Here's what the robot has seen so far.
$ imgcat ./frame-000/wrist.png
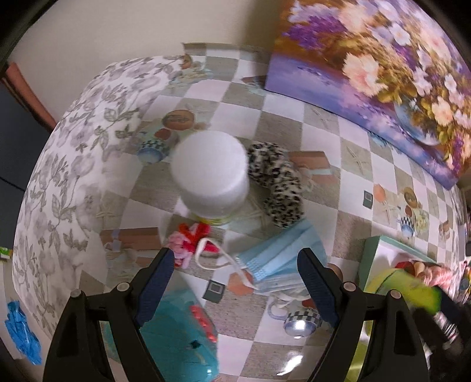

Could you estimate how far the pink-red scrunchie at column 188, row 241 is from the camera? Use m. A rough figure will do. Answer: 0.17
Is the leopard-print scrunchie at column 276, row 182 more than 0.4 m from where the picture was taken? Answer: No
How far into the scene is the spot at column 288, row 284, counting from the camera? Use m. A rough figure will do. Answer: 0.17
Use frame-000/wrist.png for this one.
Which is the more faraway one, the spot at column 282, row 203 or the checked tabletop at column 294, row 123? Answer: checked tabletop at column 294, row 123
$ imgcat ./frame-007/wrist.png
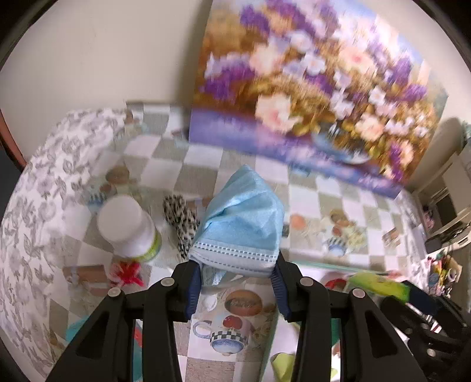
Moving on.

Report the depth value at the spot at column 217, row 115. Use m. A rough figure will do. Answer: 0.30
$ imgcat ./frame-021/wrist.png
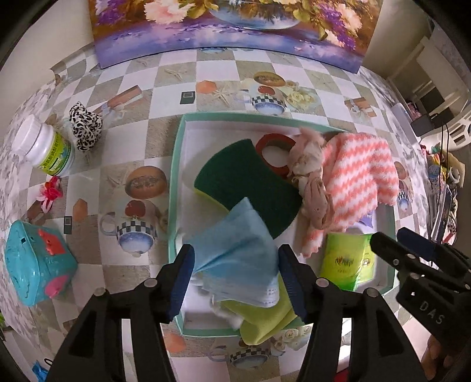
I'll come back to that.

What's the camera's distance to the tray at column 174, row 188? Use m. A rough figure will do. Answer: 0.17
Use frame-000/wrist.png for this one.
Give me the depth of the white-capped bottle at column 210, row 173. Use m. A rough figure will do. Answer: 0.11
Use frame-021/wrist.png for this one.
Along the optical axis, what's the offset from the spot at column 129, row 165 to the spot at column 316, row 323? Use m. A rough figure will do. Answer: -0.14
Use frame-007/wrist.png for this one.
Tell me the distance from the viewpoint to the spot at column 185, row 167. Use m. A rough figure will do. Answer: 0.31
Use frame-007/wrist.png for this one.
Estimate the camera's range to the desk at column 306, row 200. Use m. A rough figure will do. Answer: 0.32
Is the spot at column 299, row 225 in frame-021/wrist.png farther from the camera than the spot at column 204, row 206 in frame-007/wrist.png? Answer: No
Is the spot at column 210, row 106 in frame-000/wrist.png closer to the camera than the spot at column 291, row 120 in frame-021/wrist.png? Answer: No
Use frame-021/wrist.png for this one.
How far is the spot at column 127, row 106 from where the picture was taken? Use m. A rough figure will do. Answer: 0.20
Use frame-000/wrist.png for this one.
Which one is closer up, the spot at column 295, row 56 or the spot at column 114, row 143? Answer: spot at column 295, row 56
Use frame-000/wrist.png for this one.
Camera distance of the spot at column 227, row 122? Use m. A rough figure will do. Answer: 0.24
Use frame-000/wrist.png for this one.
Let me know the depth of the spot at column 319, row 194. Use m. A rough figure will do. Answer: 0.21
